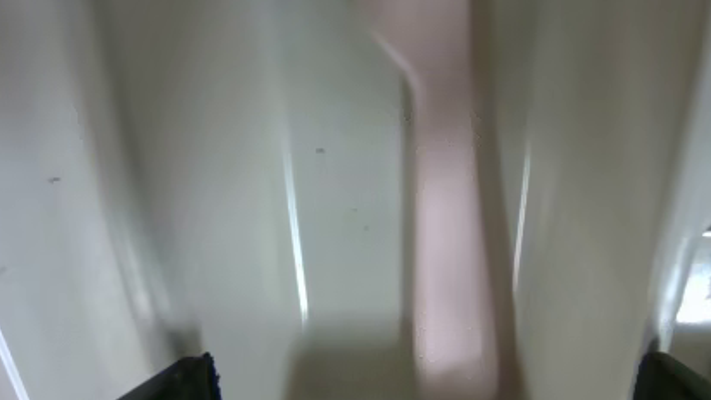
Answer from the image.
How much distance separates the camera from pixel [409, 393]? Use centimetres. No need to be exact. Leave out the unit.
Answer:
16
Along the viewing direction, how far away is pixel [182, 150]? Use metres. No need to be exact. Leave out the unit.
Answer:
0.13
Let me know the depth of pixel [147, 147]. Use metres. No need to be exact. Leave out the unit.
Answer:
0.13
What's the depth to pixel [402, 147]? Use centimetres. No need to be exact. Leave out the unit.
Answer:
13
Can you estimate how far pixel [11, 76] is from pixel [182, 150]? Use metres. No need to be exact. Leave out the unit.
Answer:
0.04
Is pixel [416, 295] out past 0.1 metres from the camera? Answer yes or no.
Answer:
Yes
